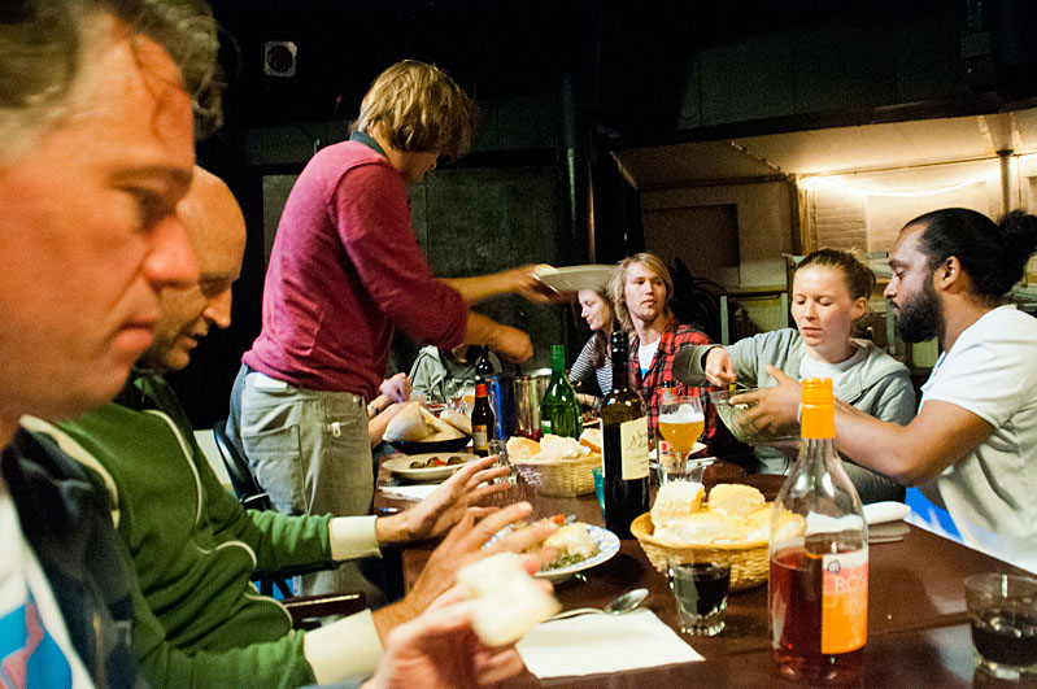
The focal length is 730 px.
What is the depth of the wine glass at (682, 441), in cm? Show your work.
Endpoints: (681, 396), (681, 476)
Physical span ≈ 16.6 cm
Span in pixels = 476 - 396 = 80 px
Distance from the camera = focal length * physical span / span in pixels = 730 * 16.6 / 80 = 151.5 cm
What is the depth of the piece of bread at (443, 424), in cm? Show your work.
Endpoints: (420, 408), (463, 435)
Physical span ≈ 18.2 cm
Span in pixels = sqrt((463 - 420)^2 + (435 - 408)^2) = 51 px
Distance from the camera = focal length * physical span / span in pixels = 730 * 18.2 / 51 = 260.5 cm
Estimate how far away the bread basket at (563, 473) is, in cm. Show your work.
Endpoints: (518, 474), (601, 466)
Physical span ≈ 19.7 cm
Span in pixels = sqrt((601 - 518)^2 + (474 - 466)^2) = 83 px
Distance from the camera = focal length * physical span / span in pixels = 730 * 19.7 / 83 = 173.3 cm
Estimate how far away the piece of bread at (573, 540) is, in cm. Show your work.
Endpoints: (545, 542), (597, 550)
Physical span ≈ 8.3 cm
Span in pixels = sqrt((597 - 545)^2 + (550 - 542)^2) = 53 px
Distance from the camera = focal length * physical span / span in pixels = 730 * 8.3 / 53 = 114.3 cm
